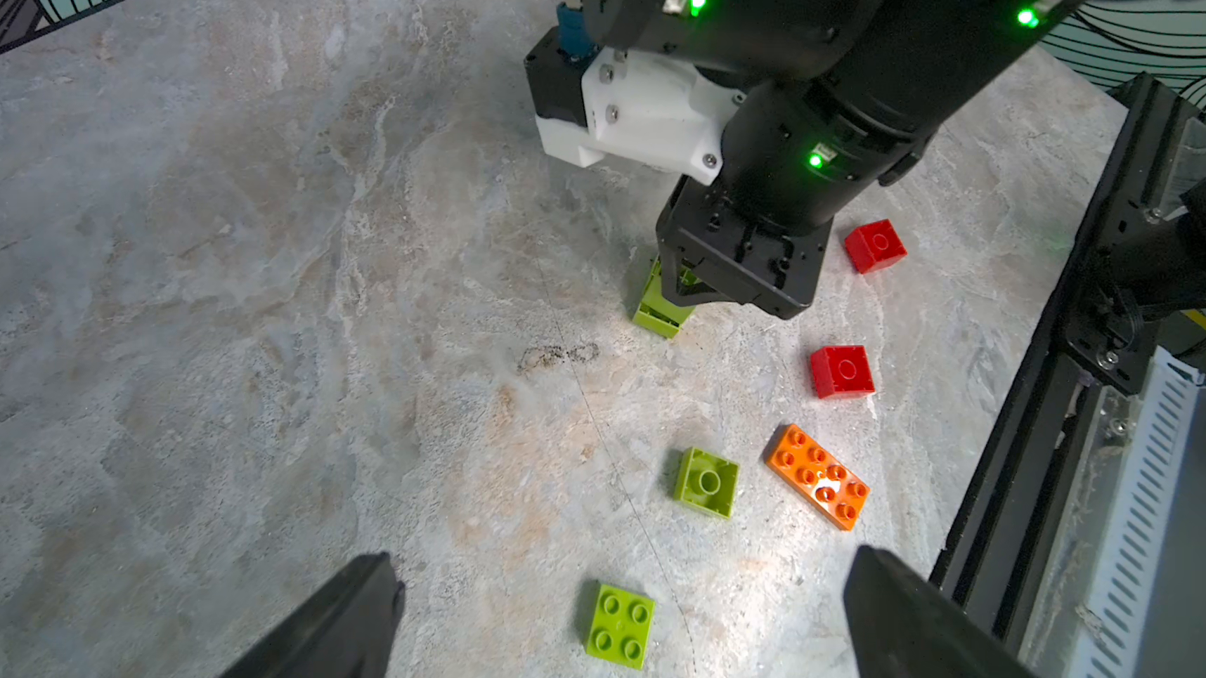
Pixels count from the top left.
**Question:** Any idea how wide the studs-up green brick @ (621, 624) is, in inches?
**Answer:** 1.3 in

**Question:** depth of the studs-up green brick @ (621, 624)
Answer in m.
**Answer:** 0.266 m

